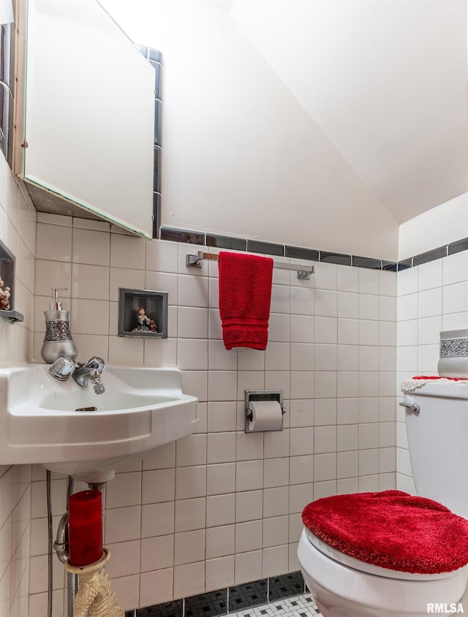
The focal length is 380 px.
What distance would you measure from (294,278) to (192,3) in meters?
1.17

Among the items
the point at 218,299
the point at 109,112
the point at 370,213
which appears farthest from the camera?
the point at 370,213

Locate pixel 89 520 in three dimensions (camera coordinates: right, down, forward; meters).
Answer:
(-0.36, 0.52, 0.93)

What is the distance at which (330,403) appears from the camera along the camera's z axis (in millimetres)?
1654

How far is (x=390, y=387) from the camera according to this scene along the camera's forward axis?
1784 mm

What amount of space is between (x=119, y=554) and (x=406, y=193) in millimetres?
1851

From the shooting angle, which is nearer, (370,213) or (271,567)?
(271,567)

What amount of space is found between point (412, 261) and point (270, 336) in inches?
31.0

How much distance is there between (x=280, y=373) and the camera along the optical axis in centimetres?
157

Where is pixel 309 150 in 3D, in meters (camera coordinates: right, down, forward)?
(0.33, -0.70, 1.67)

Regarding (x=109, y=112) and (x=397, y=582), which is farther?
(x=109, y=112)

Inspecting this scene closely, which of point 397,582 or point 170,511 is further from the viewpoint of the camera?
point 170,511

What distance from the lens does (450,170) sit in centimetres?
156

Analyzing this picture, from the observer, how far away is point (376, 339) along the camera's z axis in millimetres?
1778

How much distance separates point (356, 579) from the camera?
904mm

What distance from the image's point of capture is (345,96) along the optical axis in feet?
5.01

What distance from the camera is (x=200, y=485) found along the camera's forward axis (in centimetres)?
142

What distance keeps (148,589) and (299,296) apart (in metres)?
1.23

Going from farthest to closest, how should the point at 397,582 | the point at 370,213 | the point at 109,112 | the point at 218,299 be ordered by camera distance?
the point at 370,213 > the point at 218,299 > the point at 109,112 > the point at 397,582

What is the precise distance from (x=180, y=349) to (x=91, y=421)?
0.63 m

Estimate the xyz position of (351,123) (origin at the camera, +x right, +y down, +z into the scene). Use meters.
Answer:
(0.49, -0.78, 1.59)

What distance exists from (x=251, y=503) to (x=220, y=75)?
172cm

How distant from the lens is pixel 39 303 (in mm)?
1240
